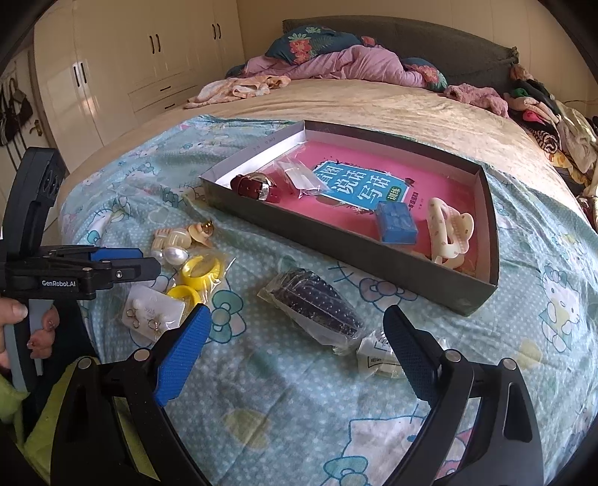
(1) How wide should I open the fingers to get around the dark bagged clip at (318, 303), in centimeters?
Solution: About 3.3 cm.
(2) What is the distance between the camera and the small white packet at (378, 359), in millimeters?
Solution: About 124 mm.
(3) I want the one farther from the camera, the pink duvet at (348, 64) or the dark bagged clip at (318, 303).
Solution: The pink duvet.
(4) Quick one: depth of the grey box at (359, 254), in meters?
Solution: About 0.167 m.
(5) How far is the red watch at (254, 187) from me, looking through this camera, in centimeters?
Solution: About 18.6 cm.
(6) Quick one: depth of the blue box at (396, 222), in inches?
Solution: About 6.9 in.
